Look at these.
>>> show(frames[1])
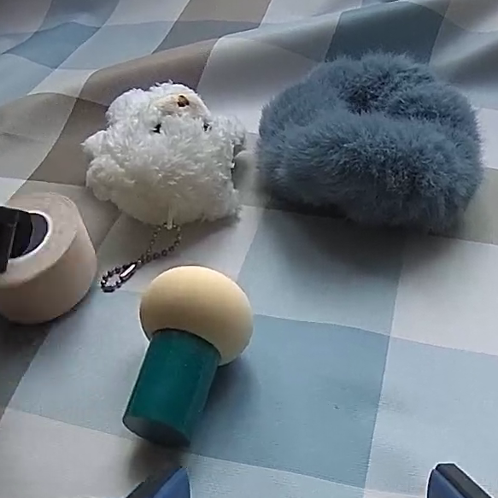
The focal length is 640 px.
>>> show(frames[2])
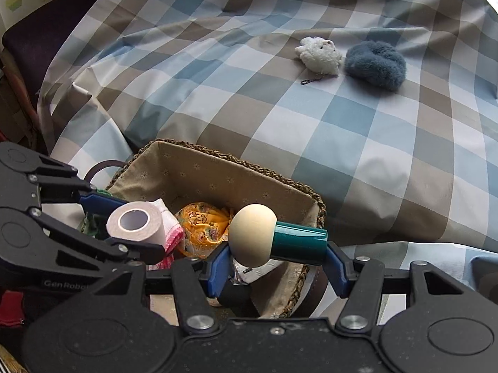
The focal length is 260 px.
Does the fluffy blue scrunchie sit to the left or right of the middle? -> Right.
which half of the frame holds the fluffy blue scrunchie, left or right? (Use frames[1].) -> Right.
